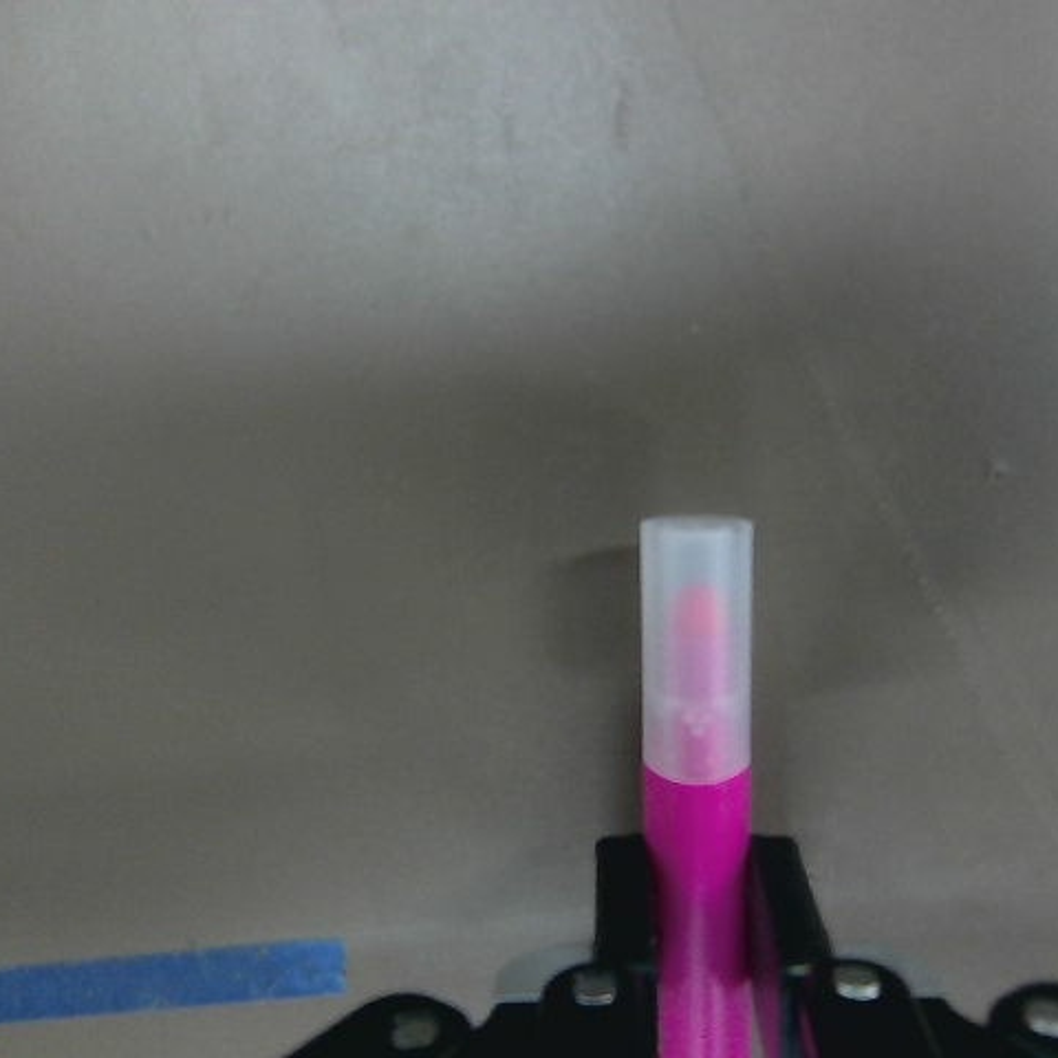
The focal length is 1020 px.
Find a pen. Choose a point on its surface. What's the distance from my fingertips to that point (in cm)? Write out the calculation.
Where the fingertips would meet: at (695, 899), depth ≈ 16.0 cm
Pen: at (695, 560), depth ≈ 14.4 cm
Forward = object depth − fingertip depth = 14.4 − 16.0 = -1.6 cm
Right of the fingertips ≈ -0.1 cm
Down from the fingertips ≈ -5.4 cm
Total distance = √(forward² + right² + down²) = √((-1.6)² + (-0.1)² + (-5.4)²) = 5.6 cm
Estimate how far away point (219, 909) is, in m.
0.172
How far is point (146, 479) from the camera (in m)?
0.166
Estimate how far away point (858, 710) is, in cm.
16.2
